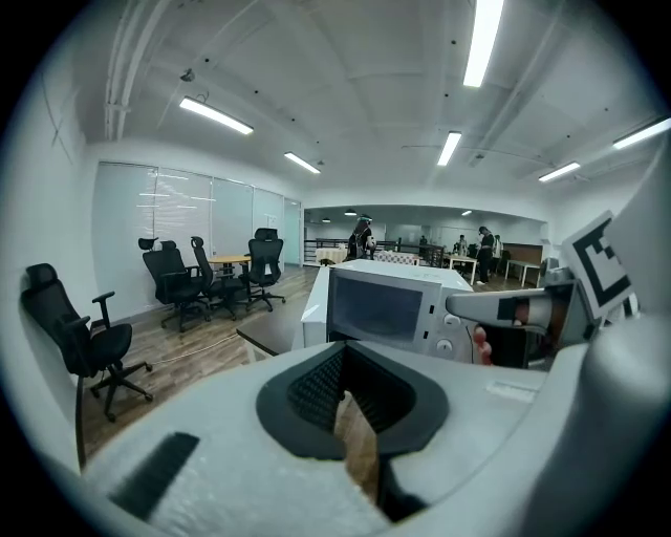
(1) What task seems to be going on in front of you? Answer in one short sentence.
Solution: Someone seems to be using a hand-held gripper to operate a microwave.
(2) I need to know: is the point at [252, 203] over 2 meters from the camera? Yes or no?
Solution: Yes
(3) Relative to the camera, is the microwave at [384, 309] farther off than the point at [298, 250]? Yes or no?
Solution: No
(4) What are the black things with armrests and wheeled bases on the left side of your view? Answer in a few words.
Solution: Office chairs
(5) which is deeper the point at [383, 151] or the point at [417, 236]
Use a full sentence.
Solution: Of the point at [383, 151] and the point at [417, 236], the one farther from the camera is the point at [417, 236].
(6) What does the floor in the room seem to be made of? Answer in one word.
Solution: Wood
